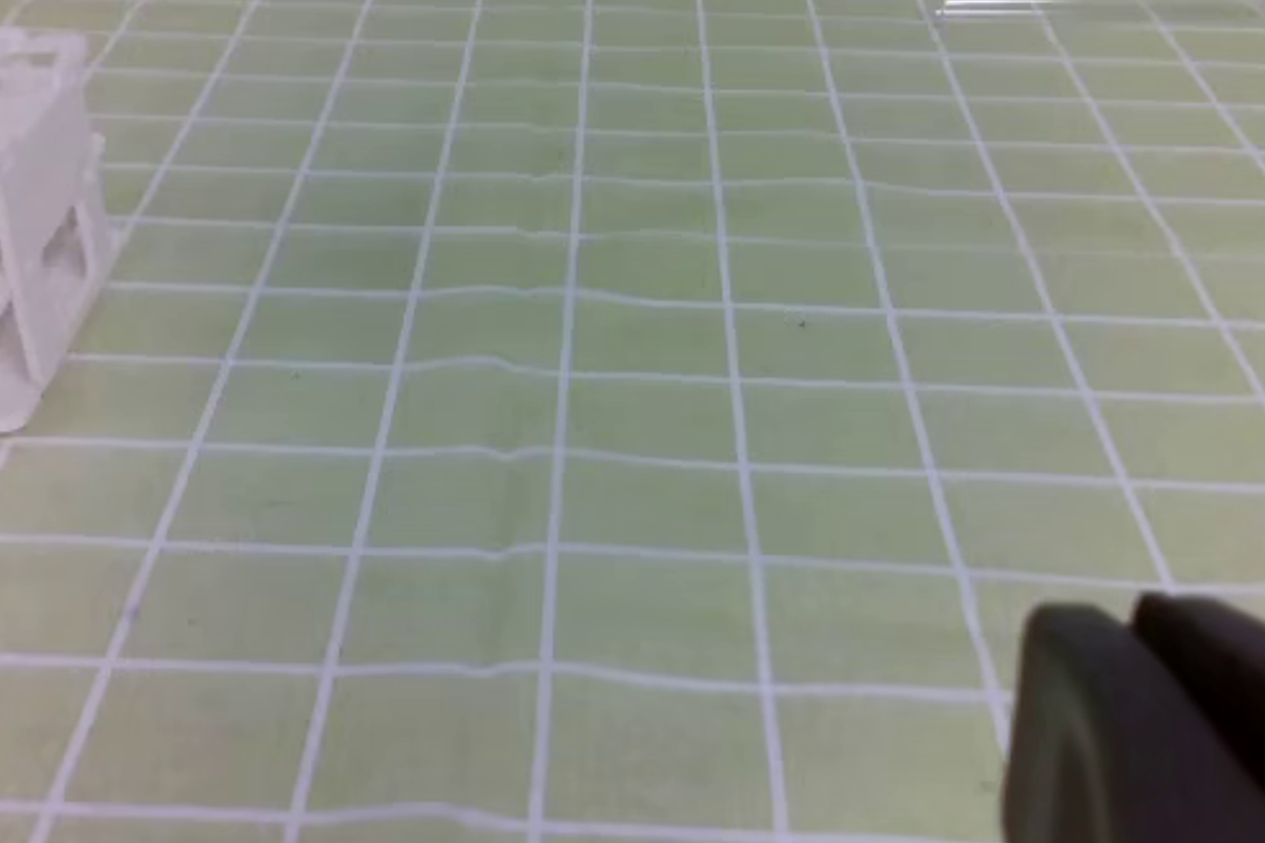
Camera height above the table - 24 cm
